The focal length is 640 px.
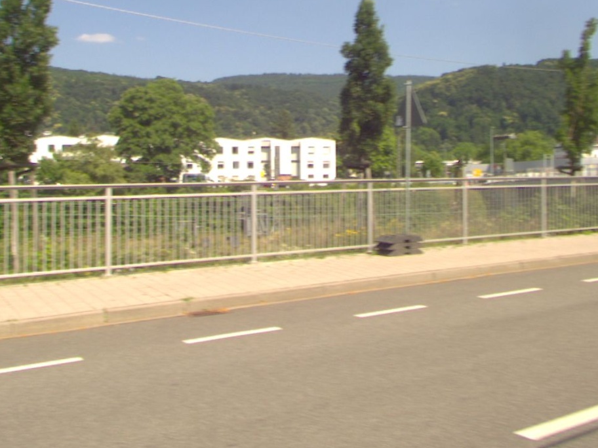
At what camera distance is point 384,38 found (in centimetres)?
1365

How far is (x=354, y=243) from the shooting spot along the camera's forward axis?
39.4ft

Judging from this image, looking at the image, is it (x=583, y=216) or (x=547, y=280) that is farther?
(x=583, y=216)

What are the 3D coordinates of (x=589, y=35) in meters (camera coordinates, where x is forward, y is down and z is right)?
(17.54, -4.90, 7.79)

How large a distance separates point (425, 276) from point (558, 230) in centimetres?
647

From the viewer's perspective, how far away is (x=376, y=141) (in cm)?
1376

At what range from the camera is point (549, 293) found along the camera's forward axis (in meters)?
8.77

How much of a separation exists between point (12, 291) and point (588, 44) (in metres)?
15.5

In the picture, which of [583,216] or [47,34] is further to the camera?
[583,216]

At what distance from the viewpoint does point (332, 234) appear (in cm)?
1349

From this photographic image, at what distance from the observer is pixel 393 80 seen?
45.9 feet

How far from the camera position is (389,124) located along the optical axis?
1366 centimetres

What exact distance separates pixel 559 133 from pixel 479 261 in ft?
26.5

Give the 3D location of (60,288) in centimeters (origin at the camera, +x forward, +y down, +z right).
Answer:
(839, 82, -314)

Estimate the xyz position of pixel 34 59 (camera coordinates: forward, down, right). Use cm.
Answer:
(1015, -259, -434)

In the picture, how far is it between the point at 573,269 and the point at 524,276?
1378 mm

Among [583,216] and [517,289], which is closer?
[517,289]

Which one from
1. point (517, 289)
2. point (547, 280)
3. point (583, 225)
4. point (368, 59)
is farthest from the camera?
point (583, 225)

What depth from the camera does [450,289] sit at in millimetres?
9230

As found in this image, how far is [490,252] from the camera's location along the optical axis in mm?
12170

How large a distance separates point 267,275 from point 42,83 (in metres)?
4.74

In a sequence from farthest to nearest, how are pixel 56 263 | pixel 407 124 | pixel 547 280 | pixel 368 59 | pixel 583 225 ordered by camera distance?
pixel 583 225 → pixel 368 59 → pixel 407 124 → pixel 56 263 → pixel 547 280

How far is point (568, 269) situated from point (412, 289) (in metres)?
3.44
